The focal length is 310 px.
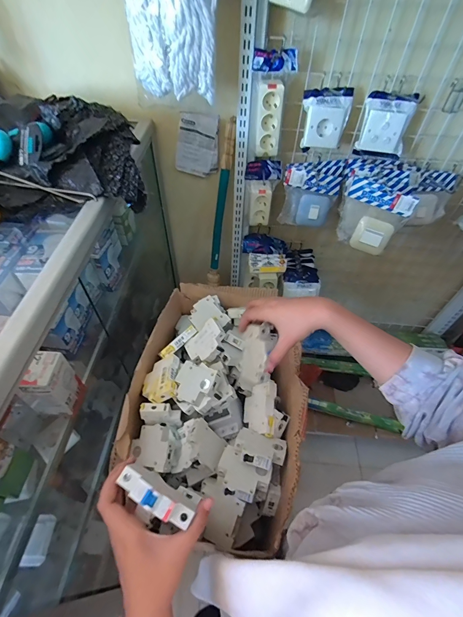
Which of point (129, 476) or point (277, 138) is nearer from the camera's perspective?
point (129, 476)

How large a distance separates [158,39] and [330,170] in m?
0.49

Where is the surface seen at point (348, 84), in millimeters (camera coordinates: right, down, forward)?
(283, -543, 750)

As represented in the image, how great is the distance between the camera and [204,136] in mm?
860

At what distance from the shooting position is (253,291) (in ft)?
2.24

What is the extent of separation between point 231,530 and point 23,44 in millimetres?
1121

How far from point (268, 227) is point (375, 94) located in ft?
1.46

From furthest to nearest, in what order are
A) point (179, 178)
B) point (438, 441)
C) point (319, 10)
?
point (179, 178) > point (319, 10) > point (438, 441)

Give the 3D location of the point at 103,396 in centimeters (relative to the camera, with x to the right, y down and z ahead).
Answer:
(-41.3, 28.4, 99.3)

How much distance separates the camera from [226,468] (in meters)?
0.45

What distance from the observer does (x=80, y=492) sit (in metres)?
0.86

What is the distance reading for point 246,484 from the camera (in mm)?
431

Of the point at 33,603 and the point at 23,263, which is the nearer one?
the point at 23,263

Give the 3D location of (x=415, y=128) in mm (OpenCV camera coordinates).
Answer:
(475, -463, 795)

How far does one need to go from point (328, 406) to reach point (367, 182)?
920mm

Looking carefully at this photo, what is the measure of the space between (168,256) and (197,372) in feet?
2.36

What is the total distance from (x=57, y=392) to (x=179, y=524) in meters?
0.32

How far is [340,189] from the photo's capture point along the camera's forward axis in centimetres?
83.4

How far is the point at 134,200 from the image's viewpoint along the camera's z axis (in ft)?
1.97

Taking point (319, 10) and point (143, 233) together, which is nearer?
point (319, 10)

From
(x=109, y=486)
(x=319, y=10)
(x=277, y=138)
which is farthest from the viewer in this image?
(x=277, y=138)

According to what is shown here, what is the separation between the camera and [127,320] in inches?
45.91

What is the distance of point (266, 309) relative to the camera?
42.0 centimetres
